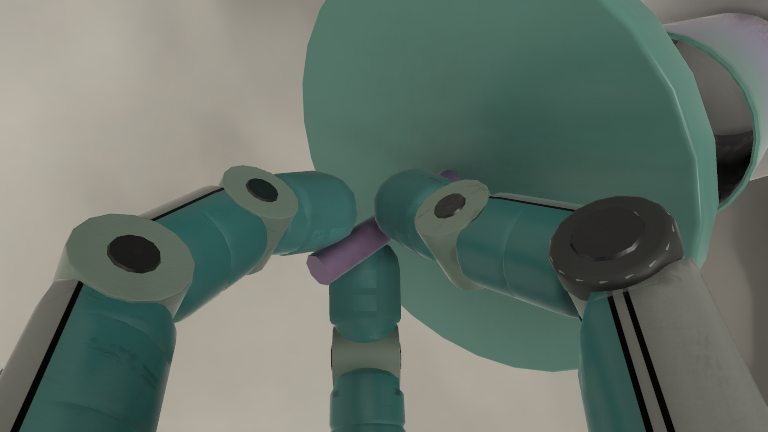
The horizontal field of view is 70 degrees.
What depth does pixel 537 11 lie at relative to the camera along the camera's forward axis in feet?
0.377

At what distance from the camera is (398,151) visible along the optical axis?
163mm

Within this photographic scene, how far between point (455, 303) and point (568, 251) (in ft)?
0.324

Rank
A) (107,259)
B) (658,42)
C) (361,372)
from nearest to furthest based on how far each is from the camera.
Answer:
(107,259) → (658,42) → (361,372)

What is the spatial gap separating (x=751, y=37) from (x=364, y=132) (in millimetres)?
288

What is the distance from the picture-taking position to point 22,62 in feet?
1.273

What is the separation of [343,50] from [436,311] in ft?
0.294

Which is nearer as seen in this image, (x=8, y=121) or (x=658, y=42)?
(x=658, y=42)

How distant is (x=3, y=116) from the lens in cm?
37.3

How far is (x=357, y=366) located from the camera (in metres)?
0.129

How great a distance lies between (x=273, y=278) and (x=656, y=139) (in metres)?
0.366

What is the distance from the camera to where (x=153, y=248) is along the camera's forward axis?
3.17 inches

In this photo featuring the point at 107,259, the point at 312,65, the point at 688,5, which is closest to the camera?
the point at 107,259

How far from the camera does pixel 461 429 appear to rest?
0.492 metres

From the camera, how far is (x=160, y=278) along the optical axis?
0.255ft

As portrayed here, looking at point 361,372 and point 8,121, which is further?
point 8,121

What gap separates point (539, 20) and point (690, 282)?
0.220 feet

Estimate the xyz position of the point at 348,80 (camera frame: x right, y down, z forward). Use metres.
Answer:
(-0.011, -0.041, 0.165)

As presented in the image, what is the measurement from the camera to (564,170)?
0.418 ft

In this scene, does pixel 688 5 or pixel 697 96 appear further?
pixel 688 5

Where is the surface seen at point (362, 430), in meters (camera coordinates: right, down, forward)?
(-0.005, 0.047, 0.121)

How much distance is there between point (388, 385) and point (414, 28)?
0.088m

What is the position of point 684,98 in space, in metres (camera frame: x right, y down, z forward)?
(0.058, -0.023, 0.106)
